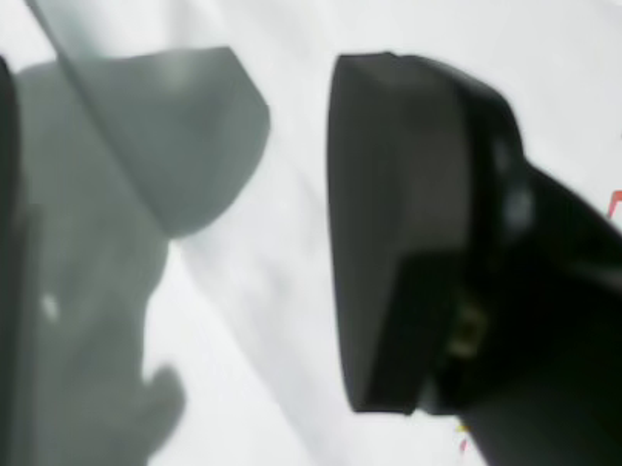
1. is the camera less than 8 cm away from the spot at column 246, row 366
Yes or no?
No.
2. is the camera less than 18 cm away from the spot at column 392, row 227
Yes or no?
Yes.
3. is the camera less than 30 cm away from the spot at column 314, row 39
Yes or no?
Yes.
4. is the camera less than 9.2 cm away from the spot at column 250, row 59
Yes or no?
No.
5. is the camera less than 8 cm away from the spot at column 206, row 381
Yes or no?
No.
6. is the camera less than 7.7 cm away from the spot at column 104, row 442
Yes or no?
No.
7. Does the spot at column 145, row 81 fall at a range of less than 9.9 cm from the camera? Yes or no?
No.
